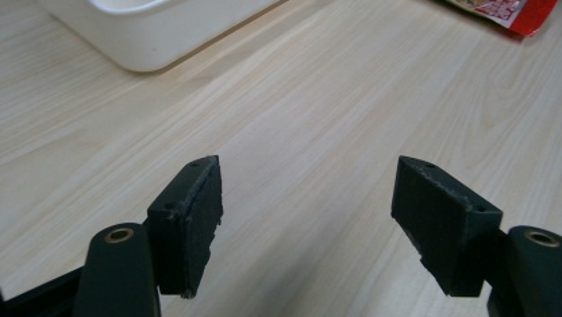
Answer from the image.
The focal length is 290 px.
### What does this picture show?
Two black gripper fingers are held open over a pale wood-grain surface, with part of a white container and part of a shiny red packet at the top edge.

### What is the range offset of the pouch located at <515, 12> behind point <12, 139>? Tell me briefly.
Looks like 9.4 cm.

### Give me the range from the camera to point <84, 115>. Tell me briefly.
That's 17.9 cm.

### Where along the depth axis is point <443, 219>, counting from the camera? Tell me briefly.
About 7.5 cm from the camera.

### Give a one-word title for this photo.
Gripper

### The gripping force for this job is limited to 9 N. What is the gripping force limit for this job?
The gripping force limit is 9 N.

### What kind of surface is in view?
It is a light surface with a wood-grain pattern.

